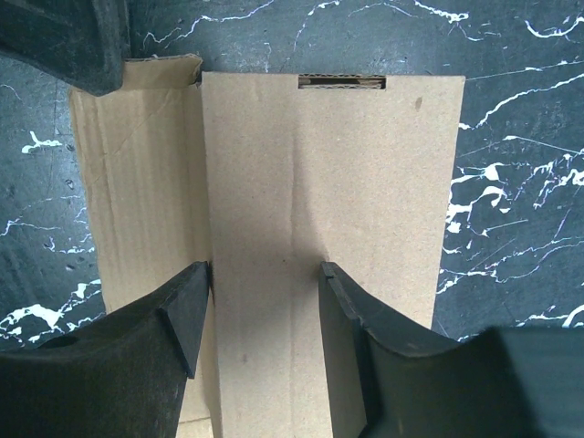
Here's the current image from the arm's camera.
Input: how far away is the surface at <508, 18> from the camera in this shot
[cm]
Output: I'd say 18.7cm.
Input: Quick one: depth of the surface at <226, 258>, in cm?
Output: The camera is 13.9cm from the surface at <226, 258>.
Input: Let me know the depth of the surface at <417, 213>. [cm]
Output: Estimated at 15.0cm.
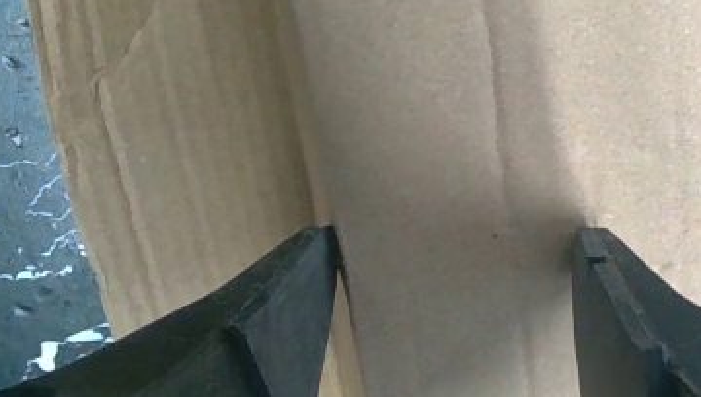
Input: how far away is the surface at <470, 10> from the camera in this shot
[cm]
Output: I'd say 13.0cm.
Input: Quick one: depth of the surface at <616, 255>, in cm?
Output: The camera is 11.9cm from the surface at <616, 255>.
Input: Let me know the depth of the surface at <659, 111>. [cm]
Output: Estimated at 13.6cm.
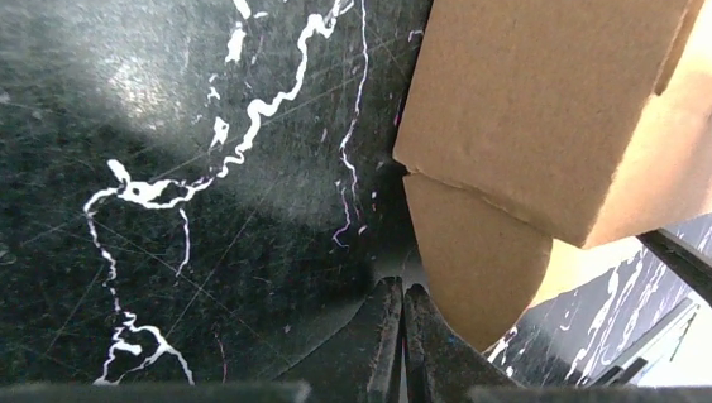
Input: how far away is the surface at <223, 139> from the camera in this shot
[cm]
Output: I'd say 9.8cm.
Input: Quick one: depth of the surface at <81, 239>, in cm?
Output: The camera is 8.9cm from the surface at <81, 239>.
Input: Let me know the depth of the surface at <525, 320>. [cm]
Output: Estimated at 24.3cm.
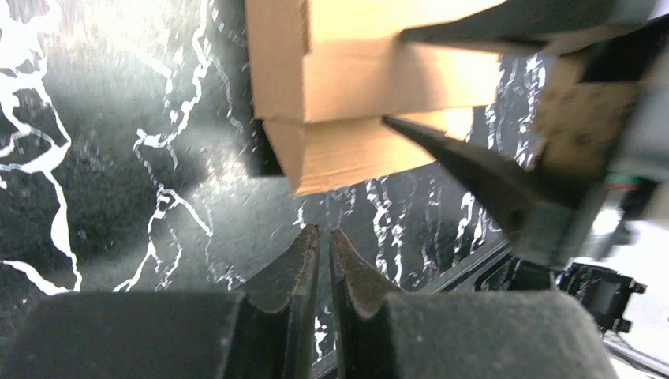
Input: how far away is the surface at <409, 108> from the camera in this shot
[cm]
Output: I'd say 20.7cm.
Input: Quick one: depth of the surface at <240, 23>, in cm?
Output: The camera is 18.2cm from the surface at <240, 23>.
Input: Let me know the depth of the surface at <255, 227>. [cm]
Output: Estimated at 21.7cm.
